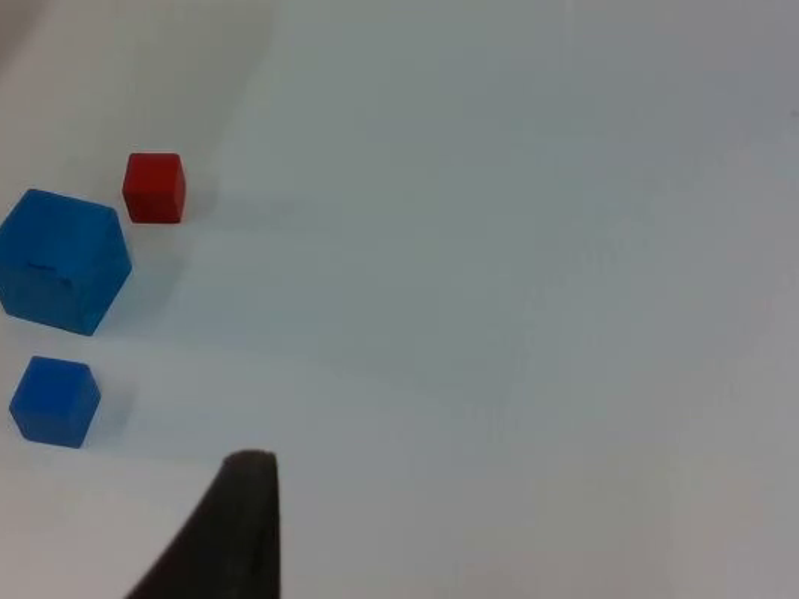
### For a 2 centimeters opening, is the small red block at <153, 189> narrow enough?
no

### Compute the depth of the large blue block at <56, 261> in camera coordinates.
roughly 45.4 centimeters

### Would the small blue block at <56, 397> make it through a 5.1 centimeters-wide passage?
yes

